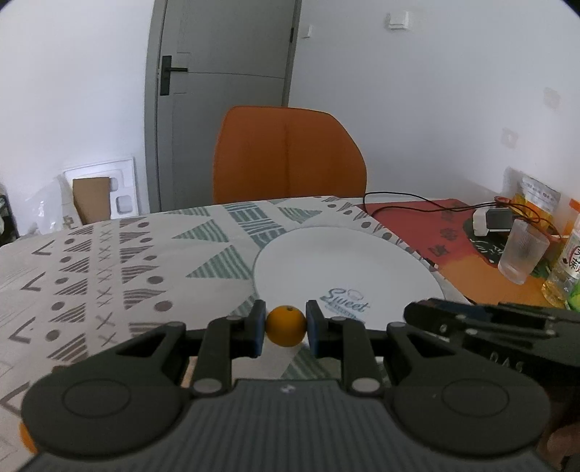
- distance from camera to the orange chair near x=289, y=153: 759 mm
- the patterned tablecloth near x=108, y=261 camera distance: 289 mm
- further back: the small orange fruit near x=285, y=325 or the spot at x=500, y=114: the spot at x=500, y=114
- spatial distance the spot at x=124, y=422 to the patterned tablecloth near x=108, y=261: 316 mm
- sensor-to-white plate near x=340, y=261 distance: 333 mm
- distance from camera to the spot at x=124, y=422: 40 mm
- farther from viewpoint the spot at x=373, y=57 vs the spot at x=198, y=90: the spot at x=198, y=90
- sensor-to-spot at x=338, y=280 distance: 314 mm
